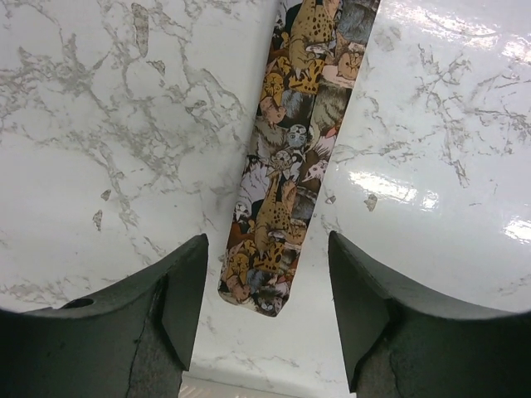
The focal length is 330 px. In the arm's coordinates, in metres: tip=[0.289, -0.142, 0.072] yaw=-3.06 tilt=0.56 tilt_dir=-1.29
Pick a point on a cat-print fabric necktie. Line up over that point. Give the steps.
Cat-print fabric necktie: pixel (319, 39)
Spot straight below the gripper: (276, 208)
Error right in the picture ≈ 0.021 m
Error up in the picture ≈ 0.091 m
Picture right, in the arm's axes = (cos(yaw), sin(yaw)) = (cos(-3.06), sin(-3.06)) = (-0.997, -0.082)
Picture up, in the arm's axes = (-sin(yaw), cos(yaw)) = (0.082, -0.997)
Move = error right * picture right + error up * picture up = 0.021 * (-0.997, -0.082) + 0.091 * (0.082, -0.997) = (-0.013, -0.092) m
New position = tip + move = (0.289, -0.142) + (-0.013, -0.092) = (0.276, -0.234) m
Length of the move = sqrt((-0.013)^2 + (-0.092)^2) = 0.093 m
Lined up before moving (within 0.02 m)? 0.093 >= 0.02, so no
